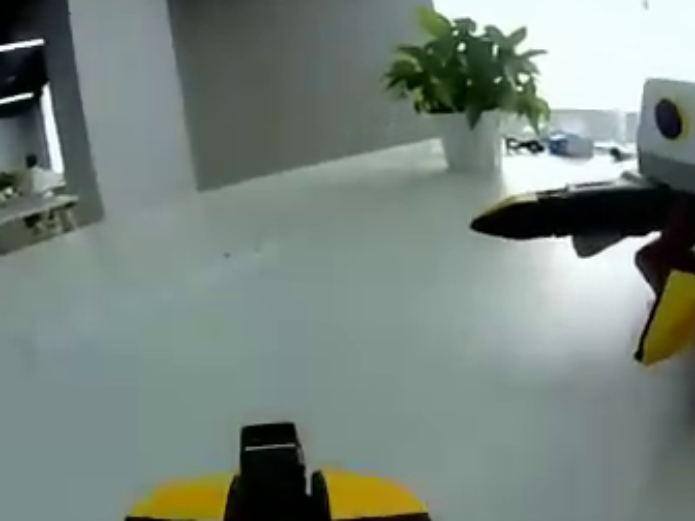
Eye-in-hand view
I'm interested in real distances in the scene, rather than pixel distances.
> How far is the point at x=195, y=445 away from the point at x=605, y=257?
377 mm
> Report the depth value at the point at x=491, y=156.
900 mm
> Is the point at x=23, y=348 less than 400 mm out from the lens? Answer yes or no.
yes
> The point at x=3, y=141 and the point at x=553, y=447: distance?
6287 mm
> In the actual world, the point at x=23, y=348 is how far from the point at x=491, y=156?
897 mm
